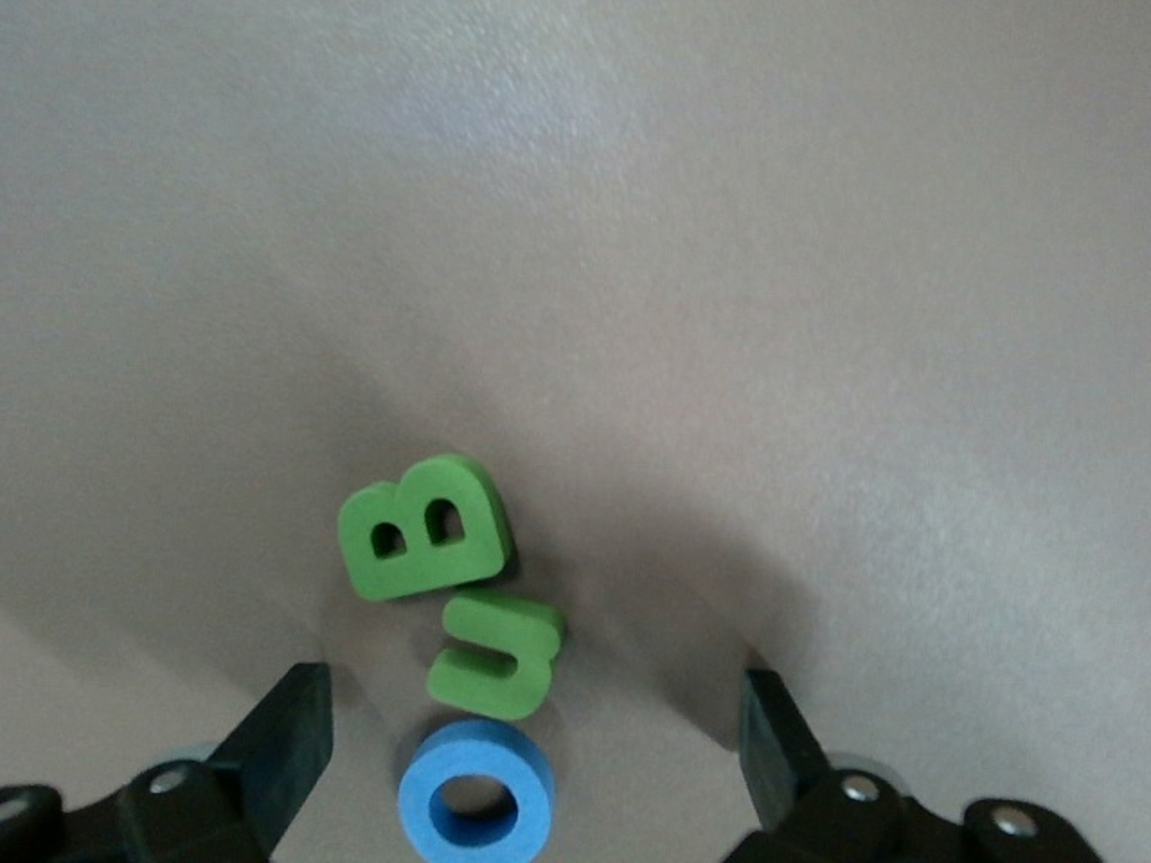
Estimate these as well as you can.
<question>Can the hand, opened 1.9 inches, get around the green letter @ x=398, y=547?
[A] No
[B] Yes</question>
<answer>[B]</answer>
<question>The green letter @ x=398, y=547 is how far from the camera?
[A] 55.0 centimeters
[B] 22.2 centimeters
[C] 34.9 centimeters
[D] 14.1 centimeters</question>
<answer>[D]</answer>
